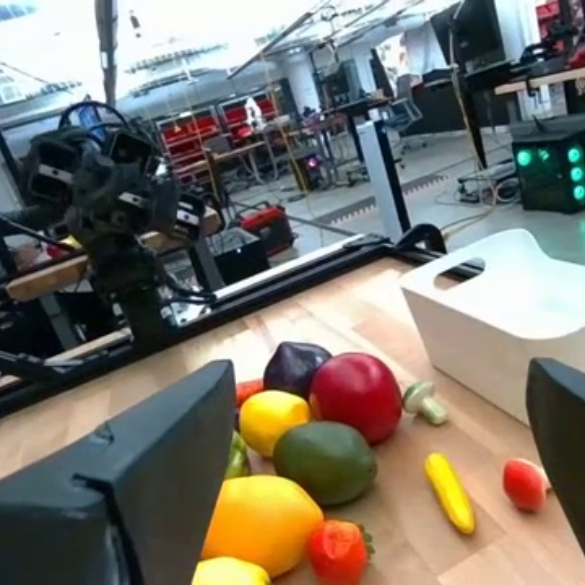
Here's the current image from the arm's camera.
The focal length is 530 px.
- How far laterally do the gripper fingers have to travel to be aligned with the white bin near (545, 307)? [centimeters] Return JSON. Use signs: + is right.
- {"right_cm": 18.7}
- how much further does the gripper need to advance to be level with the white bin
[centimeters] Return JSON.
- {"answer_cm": 36.2}
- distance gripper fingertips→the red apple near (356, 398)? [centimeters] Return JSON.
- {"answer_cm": 27.2}
